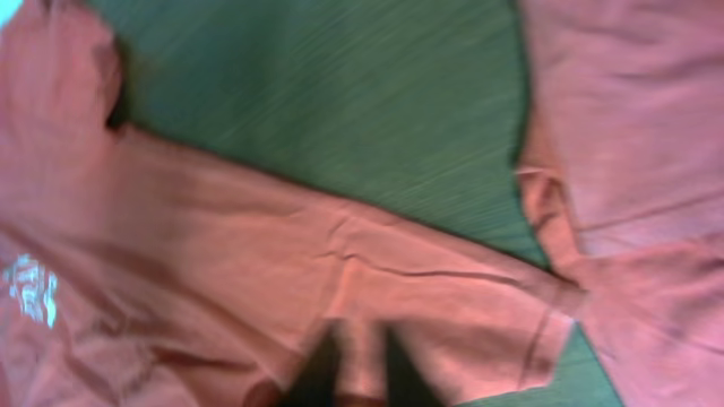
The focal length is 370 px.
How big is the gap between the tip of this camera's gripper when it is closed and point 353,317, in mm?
194

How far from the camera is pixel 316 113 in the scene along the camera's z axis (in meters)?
0.28

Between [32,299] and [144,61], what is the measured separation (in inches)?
14.06

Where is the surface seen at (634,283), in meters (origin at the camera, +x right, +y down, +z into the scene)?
(0.157, 0.046, 0.207)

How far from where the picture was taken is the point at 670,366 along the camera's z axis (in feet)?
0.67

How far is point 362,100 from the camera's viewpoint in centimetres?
26.1

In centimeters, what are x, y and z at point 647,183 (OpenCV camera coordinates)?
(15.5, -1.0, 19.5)

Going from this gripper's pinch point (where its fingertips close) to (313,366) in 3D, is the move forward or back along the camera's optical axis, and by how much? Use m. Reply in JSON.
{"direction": "back", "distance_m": 0.025}

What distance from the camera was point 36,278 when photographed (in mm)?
456

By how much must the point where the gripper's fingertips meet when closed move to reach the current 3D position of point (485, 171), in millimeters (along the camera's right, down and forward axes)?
(81, -55, 139)

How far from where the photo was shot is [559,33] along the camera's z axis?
199mm

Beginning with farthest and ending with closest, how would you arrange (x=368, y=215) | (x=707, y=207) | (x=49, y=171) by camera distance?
(x=49, y=171), (x=368, y=215), (x=707, y=207)

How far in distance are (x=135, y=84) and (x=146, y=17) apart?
0.203 ft

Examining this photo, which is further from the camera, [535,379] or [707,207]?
[535,379]

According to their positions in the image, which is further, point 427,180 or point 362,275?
point 362,275

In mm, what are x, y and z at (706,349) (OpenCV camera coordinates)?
(189, 80, 198)

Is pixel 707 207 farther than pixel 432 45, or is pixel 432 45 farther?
pixel 432 45

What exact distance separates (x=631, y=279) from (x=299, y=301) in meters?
0.23

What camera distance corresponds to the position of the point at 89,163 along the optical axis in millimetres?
389

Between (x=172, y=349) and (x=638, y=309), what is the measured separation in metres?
0.40

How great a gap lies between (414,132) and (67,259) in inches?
17.15

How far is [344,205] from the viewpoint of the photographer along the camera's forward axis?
275mm

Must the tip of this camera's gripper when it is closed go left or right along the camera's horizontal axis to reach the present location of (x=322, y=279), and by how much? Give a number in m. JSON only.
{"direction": "left", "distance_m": 0.028}

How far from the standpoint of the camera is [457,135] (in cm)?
23.7

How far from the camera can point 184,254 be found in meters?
0.35

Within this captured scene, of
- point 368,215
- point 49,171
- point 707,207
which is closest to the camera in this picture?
point 707,207

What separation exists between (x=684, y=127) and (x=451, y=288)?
0.16m
